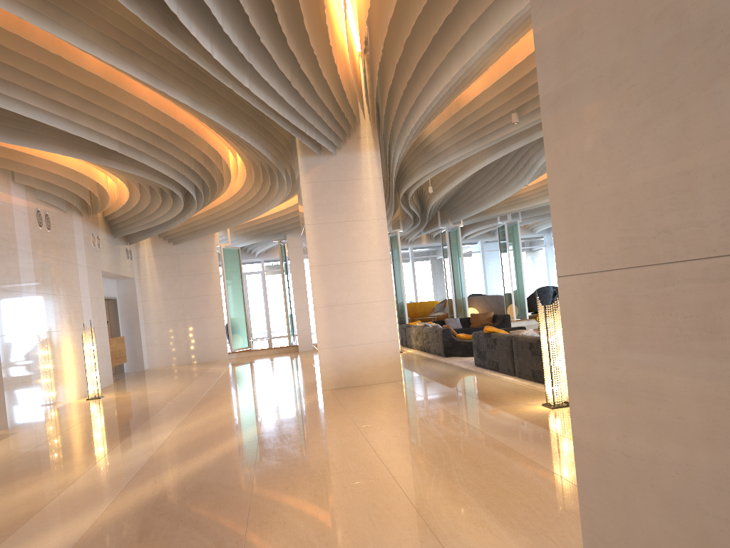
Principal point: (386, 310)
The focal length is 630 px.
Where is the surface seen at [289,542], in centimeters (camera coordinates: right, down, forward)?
(-52, 125, 340)

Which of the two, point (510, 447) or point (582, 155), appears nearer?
point (582, 155)

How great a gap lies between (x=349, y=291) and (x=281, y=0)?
4.61 m

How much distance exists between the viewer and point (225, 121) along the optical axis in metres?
7.58

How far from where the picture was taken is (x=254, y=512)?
3977 millimetres

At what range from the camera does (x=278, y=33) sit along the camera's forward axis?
21.0 feet

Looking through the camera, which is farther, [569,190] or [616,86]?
[569,190]

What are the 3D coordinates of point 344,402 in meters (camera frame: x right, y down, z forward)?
(-0.54, 1.18, 8.11)

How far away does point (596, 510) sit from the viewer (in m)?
1.20

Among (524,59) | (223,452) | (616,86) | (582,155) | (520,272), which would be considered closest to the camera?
(616,86)

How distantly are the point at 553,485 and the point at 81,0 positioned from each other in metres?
4.94

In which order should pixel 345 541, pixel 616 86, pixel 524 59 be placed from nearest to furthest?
pixel 616 86 < pixel 345 541 < pixel 524 59

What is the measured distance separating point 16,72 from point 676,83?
269 inches

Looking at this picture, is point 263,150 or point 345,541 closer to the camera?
point 345,541

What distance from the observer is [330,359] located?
9528 millimetres

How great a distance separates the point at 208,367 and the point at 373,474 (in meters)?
12.8

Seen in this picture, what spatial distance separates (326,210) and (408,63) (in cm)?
305

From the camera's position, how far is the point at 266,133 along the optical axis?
28.9ft

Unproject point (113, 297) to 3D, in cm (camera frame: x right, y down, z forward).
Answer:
(-745, -34, 1724)

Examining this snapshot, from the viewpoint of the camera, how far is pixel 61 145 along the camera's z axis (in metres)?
7.98

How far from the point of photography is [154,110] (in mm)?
8090

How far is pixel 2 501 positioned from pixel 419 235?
19.5 m

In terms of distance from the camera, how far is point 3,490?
17.2 feet
